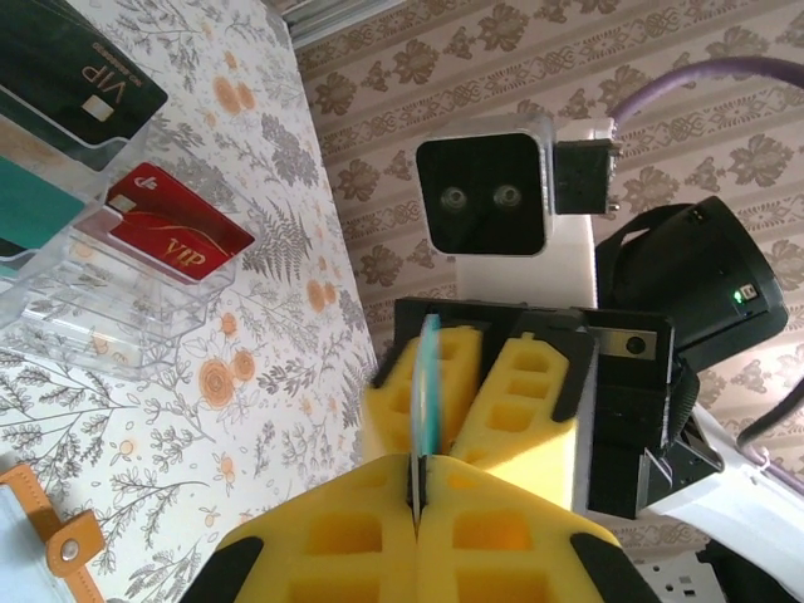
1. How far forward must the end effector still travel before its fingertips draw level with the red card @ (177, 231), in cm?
around 20.5 cm
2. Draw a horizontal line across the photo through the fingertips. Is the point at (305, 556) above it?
no
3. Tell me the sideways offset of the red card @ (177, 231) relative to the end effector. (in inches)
left 5.4 in
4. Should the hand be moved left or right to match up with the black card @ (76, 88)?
left
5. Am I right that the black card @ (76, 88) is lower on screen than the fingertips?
no
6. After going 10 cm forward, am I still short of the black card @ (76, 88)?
yes
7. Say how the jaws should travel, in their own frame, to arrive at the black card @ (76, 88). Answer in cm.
left 15.3 cm, up 6.3 cm, forward 17.0 cm
